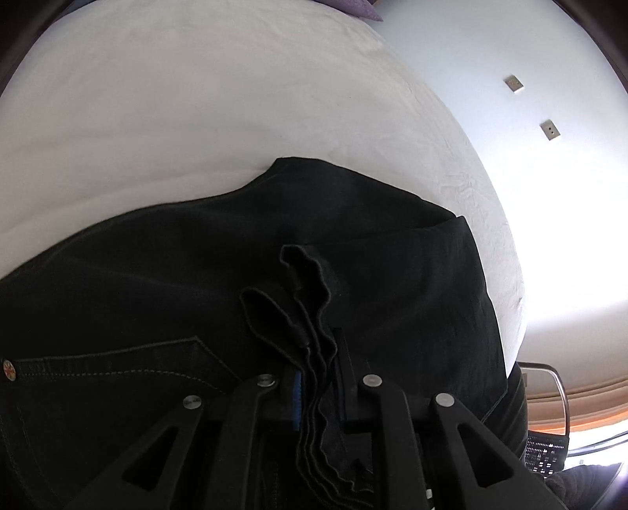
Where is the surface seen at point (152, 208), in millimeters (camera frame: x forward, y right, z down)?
(106, -86, -35)

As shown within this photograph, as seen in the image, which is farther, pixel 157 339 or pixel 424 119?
pixel 424 119

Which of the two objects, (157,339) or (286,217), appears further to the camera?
(286,217)

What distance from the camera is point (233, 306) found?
0.12m

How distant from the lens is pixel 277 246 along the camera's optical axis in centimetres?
13.5

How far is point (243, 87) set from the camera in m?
0.16

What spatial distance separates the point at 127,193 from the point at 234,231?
6.9 cm

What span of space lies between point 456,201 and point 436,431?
1.077 feet

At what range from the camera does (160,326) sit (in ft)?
0.33

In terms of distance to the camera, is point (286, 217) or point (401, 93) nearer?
point (286, 217)

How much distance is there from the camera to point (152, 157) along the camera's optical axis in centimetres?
10.9

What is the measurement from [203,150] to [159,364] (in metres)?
0.13

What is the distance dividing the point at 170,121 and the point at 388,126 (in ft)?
0.82

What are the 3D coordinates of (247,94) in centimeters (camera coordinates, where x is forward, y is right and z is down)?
(15.8, -5.5, -15.2)

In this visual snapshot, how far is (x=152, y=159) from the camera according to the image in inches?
4.29

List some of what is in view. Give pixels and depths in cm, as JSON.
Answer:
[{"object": "white bed", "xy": [196, 97], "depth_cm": 13.2}]

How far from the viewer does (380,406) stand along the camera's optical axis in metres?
0.07

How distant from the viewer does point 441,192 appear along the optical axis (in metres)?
0.27
